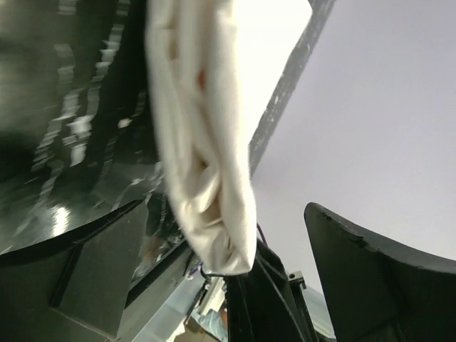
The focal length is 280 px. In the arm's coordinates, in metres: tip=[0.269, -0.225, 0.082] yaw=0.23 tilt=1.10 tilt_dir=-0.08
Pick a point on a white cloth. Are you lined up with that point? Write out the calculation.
White cloth: pixel (195, 31)
Where the gripper would land, going straight down: (116, 151)
Gap right in the image ≈ 0.052 m
Gap up in the image ≈ 0.056 m
Image right, in the arm's axes = (cos(yaw), sin(yaw)) = (cos(0.23), sin(0.23)) = (0.974, 0.228)
Image up, in the arm's axes = (-sin(yaw), cos(yaw)) = (-0.228, 0.974)
Move = gap right × image right + gap up × image up = 0.052 × (0.974, 0.228) + 0.056 × (-0.228, 0.974) = (0.038, 0.066) m
New position = tip + move = (0.269, -0.225) + (0.038, 0.066) = (0.307, -0.159) m
Length of the move = √(0.038² + 0.066²) = 0.076 m
Lined up (within 0.02 m)? 0.076 ≥ 0.02, so no
